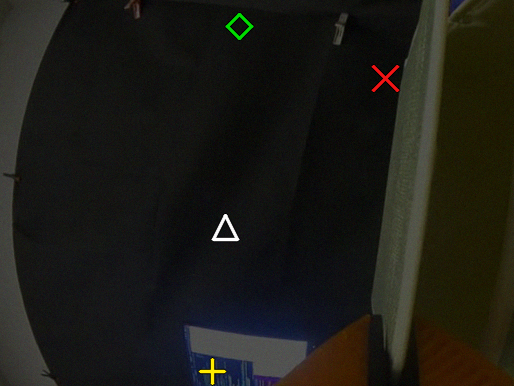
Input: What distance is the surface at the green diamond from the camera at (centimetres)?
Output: 96.4
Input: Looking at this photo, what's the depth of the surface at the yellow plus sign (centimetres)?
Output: 84.4
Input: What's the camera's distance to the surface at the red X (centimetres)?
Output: 87.5
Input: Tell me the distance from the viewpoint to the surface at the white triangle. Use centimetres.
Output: 98.4
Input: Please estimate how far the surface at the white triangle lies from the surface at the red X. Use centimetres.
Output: 64.1
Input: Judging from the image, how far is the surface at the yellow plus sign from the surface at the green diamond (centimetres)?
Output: 108.9
